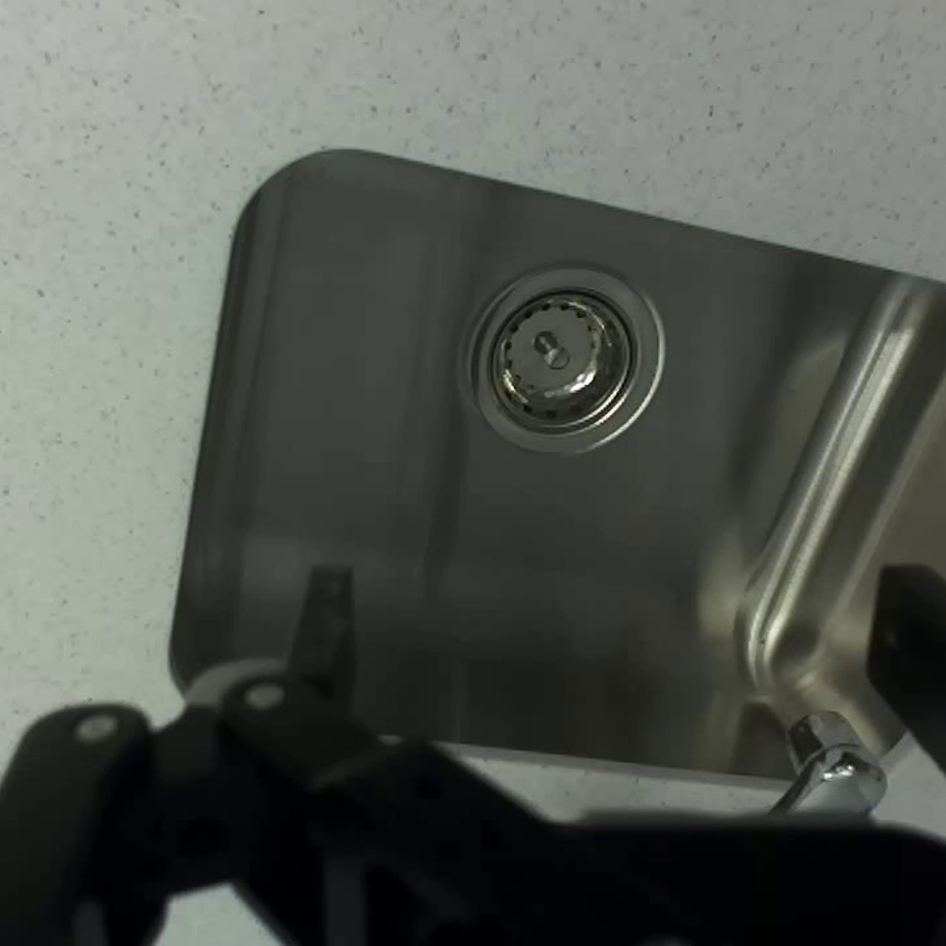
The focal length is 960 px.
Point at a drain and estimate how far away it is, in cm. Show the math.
Location: (566, 352)
Edges: (472, 360), (661, 360)
Apparent size = 661 − 472 = 189 px
True size ≈ 11.1 cm
Distance = focal length × true size ÷ apparent size = 960 × 11.1 ÷ 189 = 56.4 cm
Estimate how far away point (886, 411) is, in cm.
54.9
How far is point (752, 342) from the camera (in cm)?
55.4
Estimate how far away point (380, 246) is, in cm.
49.7
